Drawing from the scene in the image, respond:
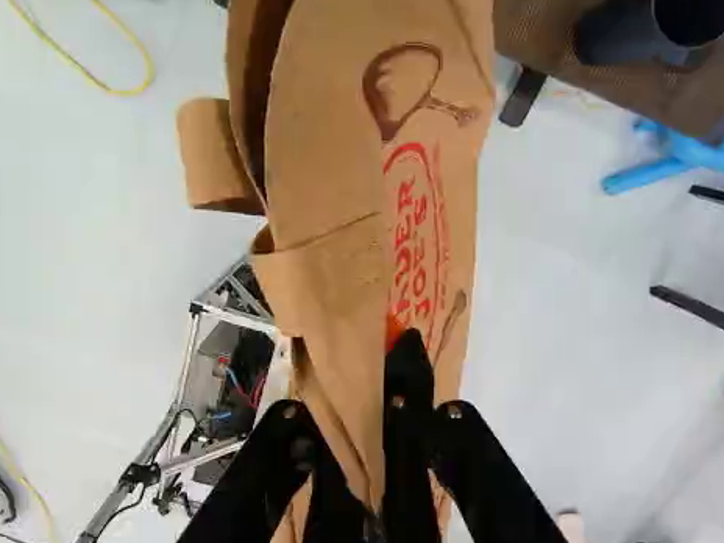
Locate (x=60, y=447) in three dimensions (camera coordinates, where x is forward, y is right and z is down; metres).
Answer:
(1.578, -1.238, 0.720)

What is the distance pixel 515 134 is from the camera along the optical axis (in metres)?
1.113

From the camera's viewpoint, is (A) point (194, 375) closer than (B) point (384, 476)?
No

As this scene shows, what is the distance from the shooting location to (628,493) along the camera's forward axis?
159.5 centimetres

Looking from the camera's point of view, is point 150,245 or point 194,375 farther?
point 150,245

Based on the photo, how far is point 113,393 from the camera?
4.868 feet

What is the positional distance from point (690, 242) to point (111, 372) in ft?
6.935

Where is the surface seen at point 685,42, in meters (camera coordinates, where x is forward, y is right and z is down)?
(0.350, 0.326, -0.230)

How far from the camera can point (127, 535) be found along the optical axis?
1.726 meters

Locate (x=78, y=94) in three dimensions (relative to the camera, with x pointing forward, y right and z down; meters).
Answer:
(1.113, -0.858, -0.538)

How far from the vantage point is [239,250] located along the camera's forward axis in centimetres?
126.8

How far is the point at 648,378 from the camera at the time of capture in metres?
1.397

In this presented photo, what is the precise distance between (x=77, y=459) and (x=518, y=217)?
6.519 feet

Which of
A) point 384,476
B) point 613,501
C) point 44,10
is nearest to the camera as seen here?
point 384,476

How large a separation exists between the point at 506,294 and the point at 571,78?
2.954ft

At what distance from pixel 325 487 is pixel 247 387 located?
825 millimetres

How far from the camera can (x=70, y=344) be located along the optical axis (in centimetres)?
141.0

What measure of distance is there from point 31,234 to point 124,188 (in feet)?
1.245

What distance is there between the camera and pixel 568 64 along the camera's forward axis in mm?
489

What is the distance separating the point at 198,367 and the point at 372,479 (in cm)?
80.5

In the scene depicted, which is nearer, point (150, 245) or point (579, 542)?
point (150, 245)

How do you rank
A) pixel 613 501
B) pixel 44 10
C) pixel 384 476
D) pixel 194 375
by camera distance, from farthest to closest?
1. pixel 613 501
2. pixel 44 10
3. pixel 194 375
4. pixel 384 476

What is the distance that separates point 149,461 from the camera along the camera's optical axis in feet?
2.334
